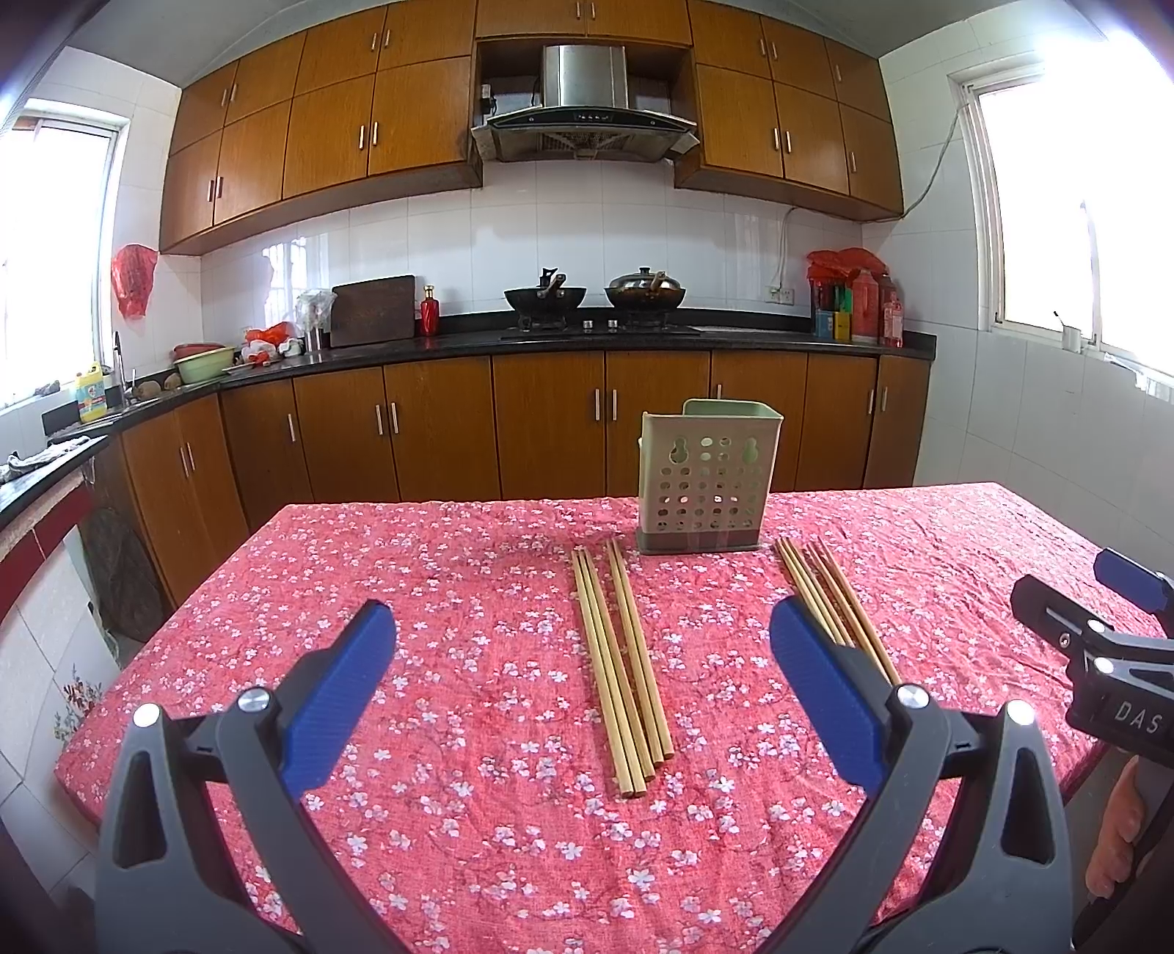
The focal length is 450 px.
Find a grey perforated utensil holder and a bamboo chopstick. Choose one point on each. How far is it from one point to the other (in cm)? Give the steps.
Grey perforated utensil holder: pixel (706, 459), depth ≈ 41.0 cm
Bamboo chopstick: pixel (580, 584), depth ≈ 39.4 cm
Difference across the image ≈ 16.2 cm
Depth difference = 41.0 − 39.4 = 1.6 cm
Total distance = √(difference across the image² + depth difference²) = √(16.2² + 1.6²) = 16.3 cm
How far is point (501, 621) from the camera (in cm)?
34.9
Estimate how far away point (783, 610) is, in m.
0.107
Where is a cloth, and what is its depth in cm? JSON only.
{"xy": [470, 806], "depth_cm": 19.1}
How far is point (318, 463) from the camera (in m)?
1.490
